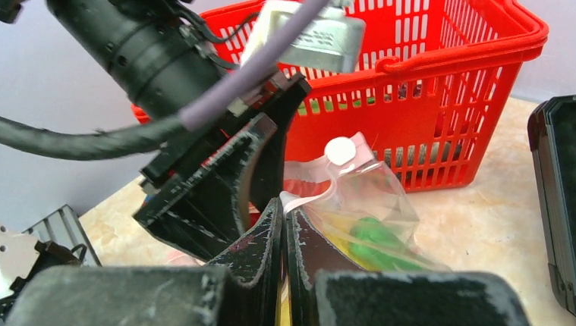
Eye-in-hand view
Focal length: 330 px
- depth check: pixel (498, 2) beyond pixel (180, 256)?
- Nope
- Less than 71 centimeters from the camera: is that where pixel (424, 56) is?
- Yep
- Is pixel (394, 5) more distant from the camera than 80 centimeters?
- Nope
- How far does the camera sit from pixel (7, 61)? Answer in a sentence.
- In camera coordinates, pixel (7, 61) has a depth of 53.9 centimeters.
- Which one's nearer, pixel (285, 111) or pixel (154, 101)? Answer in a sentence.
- Between pixel (154, 101) and pixel (285, 111), the nearer to the camera turns out to be pixel (154, 101).
